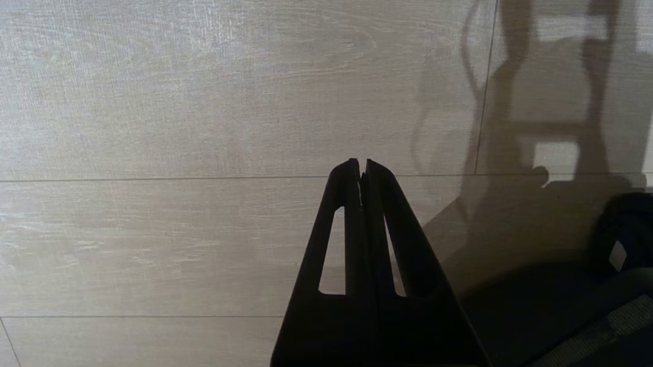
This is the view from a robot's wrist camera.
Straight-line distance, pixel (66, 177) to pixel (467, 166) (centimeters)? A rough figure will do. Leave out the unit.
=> 46
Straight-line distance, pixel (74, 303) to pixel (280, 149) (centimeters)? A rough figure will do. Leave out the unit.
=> 36
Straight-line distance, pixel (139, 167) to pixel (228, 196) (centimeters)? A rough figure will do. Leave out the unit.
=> 10
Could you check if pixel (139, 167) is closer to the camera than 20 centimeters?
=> no
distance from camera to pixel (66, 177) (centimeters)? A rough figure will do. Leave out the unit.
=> 46
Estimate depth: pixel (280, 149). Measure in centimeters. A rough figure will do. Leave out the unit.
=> 45
